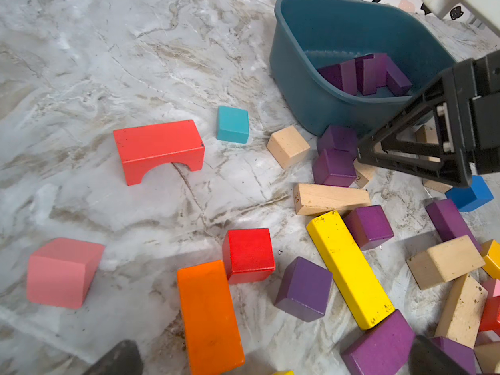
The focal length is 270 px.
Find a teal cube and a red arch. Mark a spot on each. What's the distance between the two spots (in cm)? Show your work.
Teal cube: pixel (233, 124), depth ~ 24.5 cm
Red arch: pixel (157, 150), depth ~ 19.3 cm
Difference across the image ~ 5.5 cm
Depth difference = 24.5 - 19.3 = 5.2 cm
Straight-line distance = sqrt(difference across the image**2 + depth difference**2) = sqrt(5.5**2 + 5.2**2) = 7.6 cm
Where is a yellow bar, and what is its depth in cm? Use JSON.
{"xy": [349, 270], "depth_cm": 21.3}
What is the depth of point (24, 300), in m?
0.155
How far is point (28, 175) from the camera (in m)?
0.185
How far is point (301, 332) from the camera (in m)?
0.195
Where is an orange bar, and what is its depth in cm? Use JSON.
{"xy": [210, 320], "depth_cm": 15.6}
